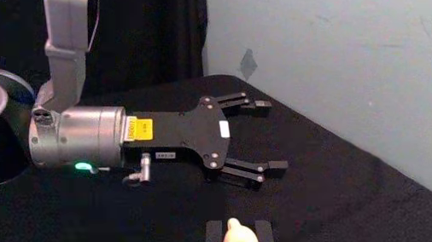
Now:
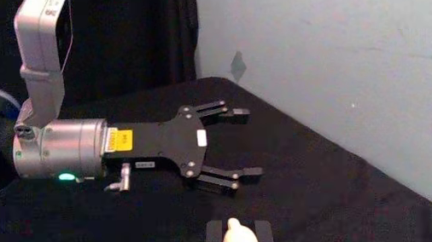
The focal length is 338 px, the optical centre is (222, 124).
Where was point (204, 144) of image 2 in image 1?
[227, 135]
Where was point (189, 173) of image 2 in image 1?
[213, 164]
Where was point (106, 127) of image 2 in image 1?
[125, 115]
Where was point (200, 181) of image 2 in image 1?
[223, 174]
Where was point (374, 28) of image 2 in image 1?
[394, 24]
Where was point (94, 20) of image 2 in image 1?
[103, 14]
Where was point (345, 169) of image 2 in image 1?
[361, 167]
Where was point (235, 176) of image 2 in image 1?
[260, 169]
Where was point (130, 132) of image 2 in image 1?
[150, 121]
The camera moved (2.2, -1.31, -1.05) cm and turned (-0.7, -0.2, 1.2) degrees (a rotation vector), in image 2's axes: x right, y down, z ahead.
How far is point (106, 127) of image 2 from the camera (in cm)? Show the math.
In image 1: (125, 115)
Lens distortion: small
Without the rotation = (125, 115) rotated by (0.7, 0.2, -1.2) degrees = (126, 113)
Disparity in x = 126 - 106 = 20 px
Pixels from centre = 126 - 222 = -96 px
Depth = (focal length · move right - pixels from centre · move ahead) / disparity = (338 · 2.2 - (-96) · (-1.05)) / 20 = (743.6 - 100.8) / 20 = 642.8 / 20 = 32.1 cm
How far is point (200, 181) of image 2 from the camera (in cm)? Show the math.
In image 1: (223, 174)
Lens distortion: small
Without the rotation = (223, 174) rotated by (0.7, 0.2, -1.2) degrees = (225, 170)
Disparity in x = 225 - 200 = 25 px
Pixels from centre = 225 - 222 = 3 px
Depth = (focal length · move right - pixels from centre · move ahead) / disparity = (338 · 2.2 - 3 · (-1.05)) / 25 = (743.6 - (-3.15)) / 25 = 746.75 / 25 = 29.9 cm
